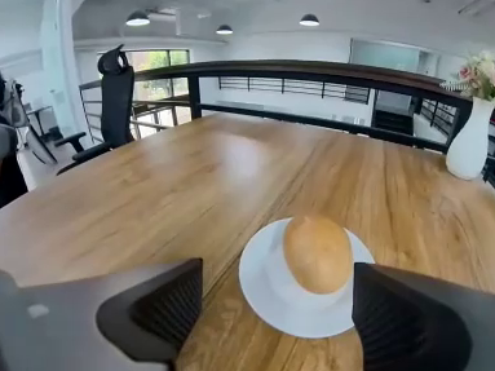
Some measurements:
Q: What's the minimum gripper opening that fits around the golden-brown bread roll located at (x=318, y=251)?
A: Approximately 64mm.
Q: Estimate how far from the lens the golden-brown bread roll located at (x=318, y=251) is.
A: Roughly 168mm from the viewpoint.
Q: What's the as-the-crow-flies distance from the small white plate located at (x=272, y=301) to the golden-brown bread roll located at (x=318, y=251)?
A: That's roughly 70mm.
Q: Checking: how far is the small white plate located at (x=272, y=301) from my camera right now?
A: Somewhere near 170mm.
